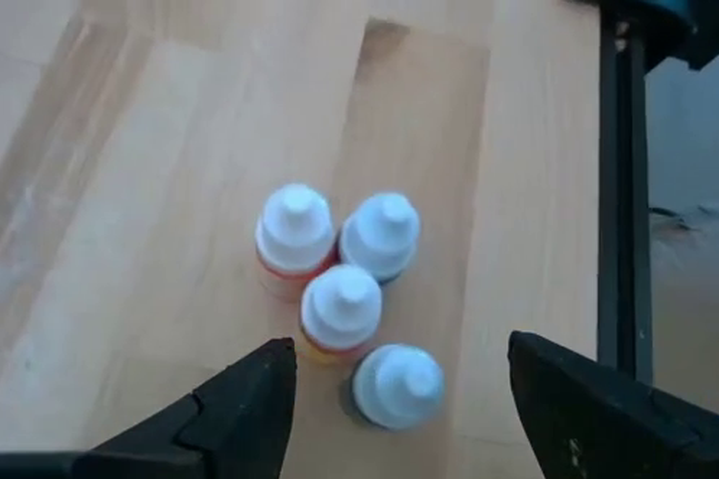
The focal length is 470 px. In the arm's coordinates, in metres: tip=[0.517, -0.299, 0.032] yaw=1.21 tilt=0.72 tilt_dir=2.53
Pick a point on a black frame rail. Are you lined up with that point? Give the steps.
Black frame rail: at (620, 188)
Where the gripper would land if it went straight down: (375, 359)
Offset right in the image ≈ 0.089 m
Offset up in the image ≈ 0.062 m
Image right, in the arm's axes = (cos(yaw), sin(yaw)) = (cos(1.21), sin(1.21)) = (0.353, 0.936)
Image up, in the arm's axes = (-sin(yaw), cos(yaw)) = (-0.936, 0.353)
Move = offset right * image right + offset up * image up = 0.089 * (0.353, 0.936) + 0.062 * (-0.936, 0.353) = (-0.027, 0.105) m
Target = tip + move = (0.517, -0.299) + (-0.027, 0.105) = (0.490, -0.194) m
Distance to move = sqrt((-0.027)^2 + 0.105^2) = 0.108 m
Lined up (within 0.02 m)? 0.108 >= 0.02, so no
